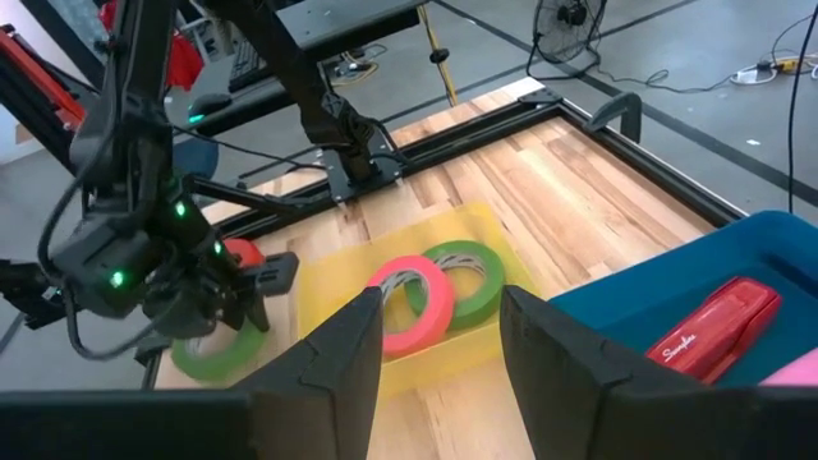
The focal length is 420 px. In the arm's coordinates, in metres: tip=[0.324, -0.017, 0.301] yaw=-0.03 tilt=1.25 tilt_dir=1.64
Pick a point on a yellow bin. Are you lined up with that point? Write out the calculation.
Yellow bin: pixel (307, 288)
Where the gripper would land if lowered vertically: below the image
Gap right in the image ≈ -0.218 m
Gap up in the image ≈ 0.285 m
Image right, in the arm's axes = (cos(yaw), sin(yaw)) = (cos(-0.03), sin(-0.03)) = (1.000, -0.030)
Image up, in the arm's axes = (-sin(yaw), cos(yaw)) = (0.030, 1.000)
Move = gap right × image right + gap up × image up = -0.218 × (1.000, -0.030) + 0.285 × (0.030, 1.000) = (-0.209, 0.292) m
New position = tip + move = (0.324, -0.017) + (-0.209, 0.292) = (0.115, 0.275) m
Length of the move = √((-0.209)² + 0.292²) = 0.359 m
Lined up (within 0.02 m)? 0.359 ≥ 0.02, so no
